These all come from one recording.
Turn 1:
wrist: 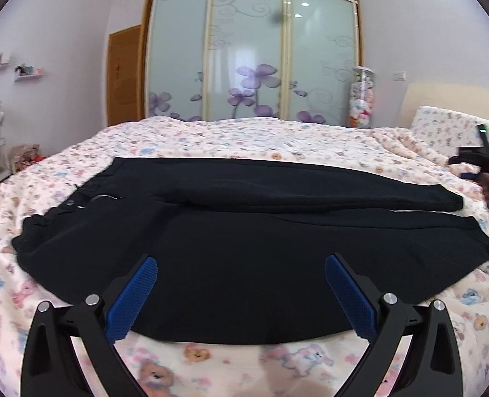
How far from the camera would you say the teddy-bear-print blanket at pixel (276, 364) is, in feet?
About 0.3 feet.
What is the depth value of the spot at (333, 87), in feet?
About 6.2 feet.
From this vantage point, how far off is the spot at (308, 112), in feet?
About 6.6 feet.
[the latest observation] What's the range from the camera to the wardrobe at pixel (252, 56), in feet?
About 5.8 feet.
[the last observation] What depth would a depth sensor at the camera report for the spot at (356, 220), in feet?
About 0.9 feet.
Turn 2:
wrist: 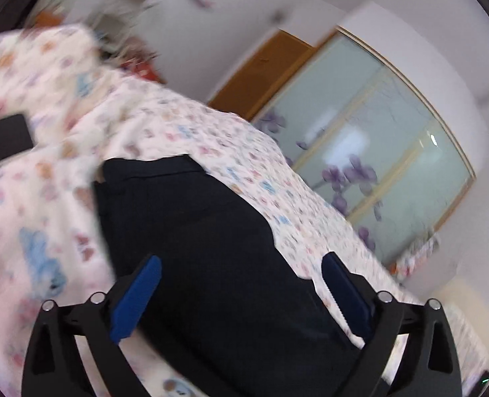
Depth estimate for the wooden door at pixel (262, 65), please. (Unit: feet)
About 8.8 feet.
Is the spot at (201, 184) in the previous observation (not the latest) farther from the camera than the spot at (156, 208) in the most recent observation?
Yes.
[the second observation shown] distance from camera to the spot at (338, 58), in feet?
About 6.0 feet.
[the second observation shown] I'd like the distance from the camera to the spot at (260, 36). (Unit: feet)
About 8.2 feet.
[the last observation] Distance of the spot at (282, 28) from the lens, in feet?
About 8.0 feet.
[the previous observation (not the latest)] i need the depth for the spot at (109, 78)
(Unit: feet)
About 7.4 feet.
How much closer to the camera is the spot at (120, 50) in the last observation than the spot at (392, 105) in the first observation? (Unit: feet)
0.7 feet.
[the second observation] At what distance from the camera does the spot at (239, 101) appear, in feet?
About 9.0 feet.
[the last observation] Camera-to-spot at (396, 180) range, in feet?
About 5.8 feet.
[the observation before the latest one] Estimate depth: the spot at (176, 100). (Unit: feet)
About 6.6 feet.
